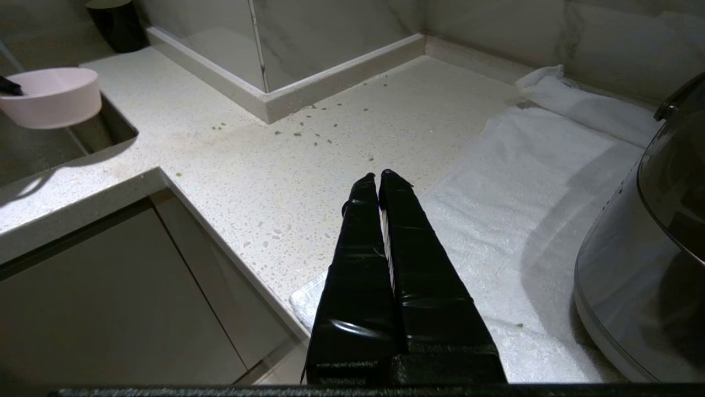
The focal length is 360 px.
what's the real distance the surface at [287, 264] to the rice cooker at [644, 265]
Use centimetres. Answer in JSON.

{"estimate_cm": 30.1}

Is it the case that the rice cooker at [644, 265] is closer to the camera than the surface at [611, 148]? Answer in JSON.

{"estimate": true}

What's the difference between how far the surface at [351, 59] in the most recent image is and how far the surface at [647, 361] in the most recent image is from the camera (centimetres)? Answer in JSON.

{"estimate_cm": 41.6}

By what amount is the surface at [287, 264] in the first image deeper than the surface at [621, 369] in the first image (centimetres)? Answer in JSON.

{"estimate_cm": 11.7}

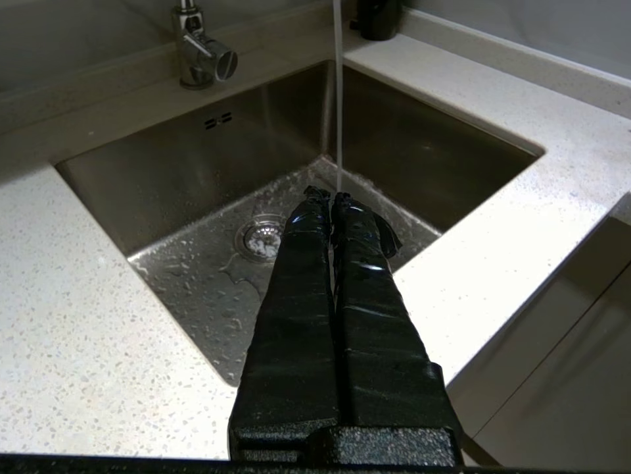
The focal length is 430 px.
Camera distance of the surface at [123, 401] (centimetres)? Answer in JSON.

{"estimate_cm": 30.2}

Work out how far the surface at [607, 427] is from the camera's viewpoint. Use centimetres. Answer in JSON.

{"estimate_cm": 73.8}

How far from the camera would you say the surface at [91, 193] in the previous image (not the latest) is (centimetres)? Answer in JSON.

{"estimate_cm": 47.1}

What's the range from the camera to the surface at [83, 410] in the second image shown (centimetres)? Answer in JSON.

{"estimate_cm": 29.6}

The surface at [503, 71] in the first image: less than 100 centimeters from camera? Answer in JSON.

{"estimate": true}

